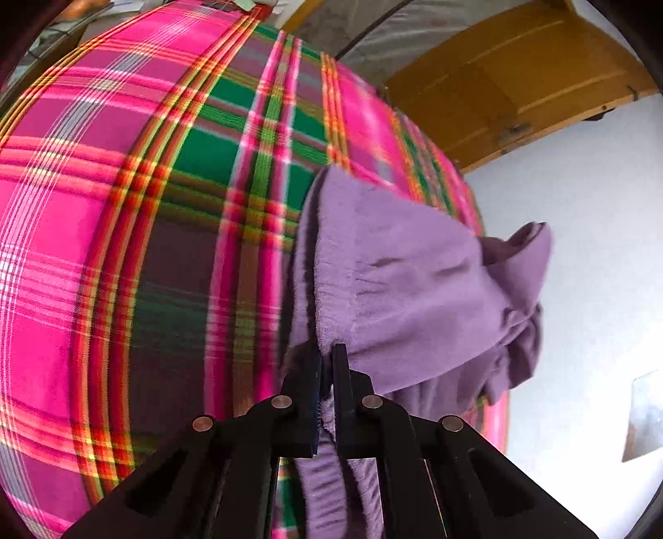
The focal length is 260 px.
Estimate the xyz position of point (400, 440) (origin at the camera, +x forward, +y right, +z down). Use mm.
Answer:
(61, 20, 44)

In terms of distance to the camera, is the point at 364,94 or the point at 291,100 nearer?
the point at 291,100

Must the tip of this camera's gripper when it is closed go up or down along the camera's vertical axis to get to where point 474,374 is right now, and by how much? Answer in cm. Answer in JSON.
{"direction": "down", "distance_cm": 6.9}

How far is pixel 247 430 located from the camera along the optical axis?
65mm

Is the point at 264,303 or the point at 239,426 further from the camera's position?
the point at 264,303

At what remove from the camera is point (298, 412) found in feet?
0.25

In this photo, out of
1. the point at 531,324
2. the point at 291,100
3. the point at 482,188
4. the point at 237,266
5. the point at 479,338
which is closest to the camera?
the point at 237,266

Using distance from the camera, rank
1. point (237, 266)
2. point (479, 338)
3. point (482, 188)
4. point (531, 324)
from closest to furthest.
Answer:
point (237, 266) < point (479, 338) < point (531, 324) < point (482, 188)

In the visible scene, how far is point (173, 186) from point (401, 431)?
14.9 cm

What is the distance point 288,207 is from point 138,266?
0.321 feet

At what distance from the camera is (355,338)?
5.94 inches

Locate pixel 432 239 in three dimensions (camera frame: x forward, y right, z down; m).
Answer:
(0.226, 0.096, -0.043)

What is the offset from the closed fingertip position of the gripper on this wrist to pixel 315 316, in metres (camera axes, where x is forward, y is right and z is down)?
(0.010, -0.008, -0.018)

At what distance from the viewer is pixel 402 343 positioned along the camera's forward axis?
16.8cm

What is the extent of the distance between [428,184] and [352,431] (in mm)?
356

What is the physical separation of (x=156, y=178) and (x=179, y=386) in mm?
105

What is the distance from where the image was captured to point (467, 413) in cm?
24.5

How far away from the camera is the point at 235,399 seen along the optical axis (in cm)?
10.6

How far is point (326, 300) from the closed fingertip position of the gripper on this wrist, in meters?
0.03

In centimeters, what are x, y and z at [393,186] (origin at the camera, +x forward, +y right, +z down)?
(25.6, 6.7, -10.6)

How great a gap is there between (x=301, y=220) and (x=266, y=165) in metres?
0.05

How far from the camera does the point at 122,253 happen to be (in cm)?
8.8

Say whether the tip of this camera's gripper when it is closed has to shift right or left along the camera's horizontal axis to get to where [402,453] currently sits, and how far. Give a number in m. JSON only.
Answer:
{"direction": "right", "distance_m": 0.020}

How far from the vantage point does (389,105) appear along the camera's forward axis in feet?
1.18

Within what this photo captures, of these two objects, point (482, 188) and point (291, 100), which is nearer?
point (291, 100)

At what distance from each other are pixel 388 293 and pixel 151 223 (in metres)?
0.15

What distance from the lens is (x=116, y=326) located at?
8.0 cm
